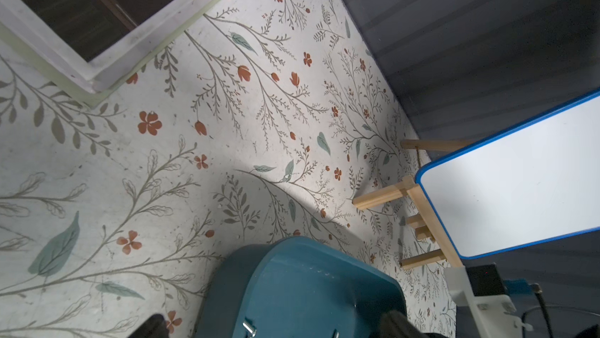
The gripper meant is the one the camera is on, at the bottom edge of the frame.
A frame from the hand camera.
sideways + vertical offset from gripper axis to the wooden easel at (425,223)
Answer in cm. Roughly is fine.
right 20 centimetres; down 9 centimetres

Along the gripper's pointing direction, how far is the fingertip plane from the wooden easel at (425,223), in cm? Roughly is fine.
approximately 19 centimetres

